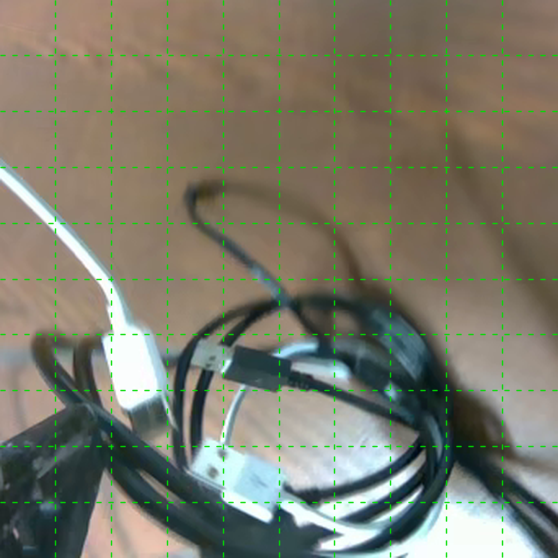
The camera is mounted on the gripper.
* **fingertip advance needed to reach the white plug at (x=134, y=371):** 2.0 centimetres.
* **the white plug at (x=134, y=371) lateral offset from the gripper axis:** Left by 4.4 centimetres.
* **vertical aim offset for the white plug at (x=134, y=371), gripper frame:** Up by 0.4 centimetres.
